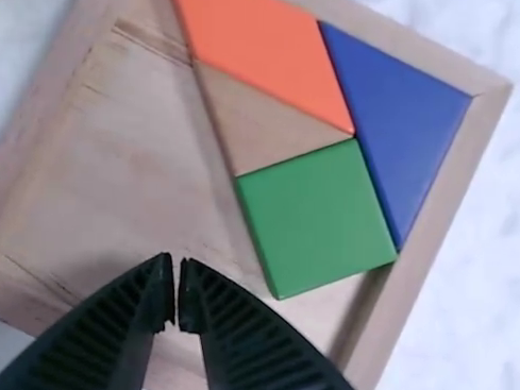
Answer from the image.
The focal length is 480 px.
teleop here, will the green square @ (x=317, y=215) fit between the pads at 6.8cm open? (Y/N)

Y

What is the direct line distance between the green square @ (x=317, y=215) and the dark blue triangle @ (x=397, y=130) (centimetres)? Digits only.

3.2

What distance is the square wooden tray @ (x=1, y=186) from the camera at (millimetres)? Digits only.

135

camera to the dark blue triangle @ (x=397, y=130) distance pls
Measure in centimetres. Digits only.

13.2

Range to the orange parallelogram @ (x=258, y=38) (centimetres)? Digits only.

13.4

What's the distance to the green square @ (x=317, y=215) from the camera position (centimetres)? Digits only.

13.0

